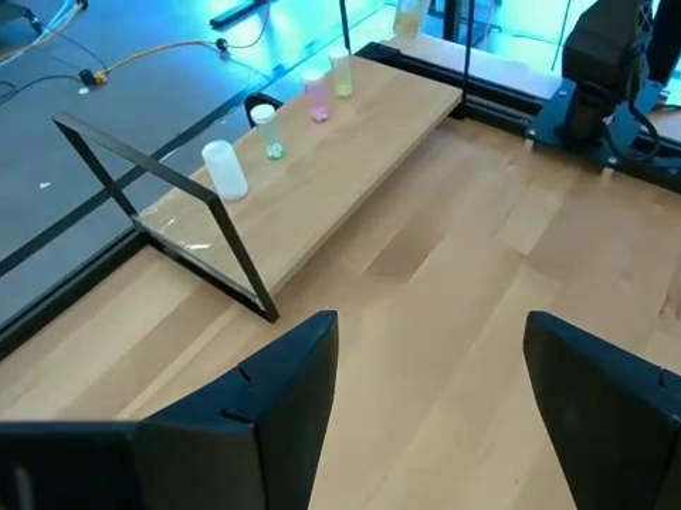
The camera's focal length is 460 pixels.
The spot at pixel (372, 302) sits nineteen inches from the camera.
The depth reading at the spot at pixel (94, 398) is eighteen inches.
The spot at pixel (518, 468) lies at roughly fourteen inches from the camera.
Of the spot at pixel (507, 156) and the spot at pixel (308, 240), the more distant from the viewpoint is the spot at pixel (507, 156).
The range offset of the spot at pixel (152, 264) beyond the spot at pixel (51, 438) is twenty inches.
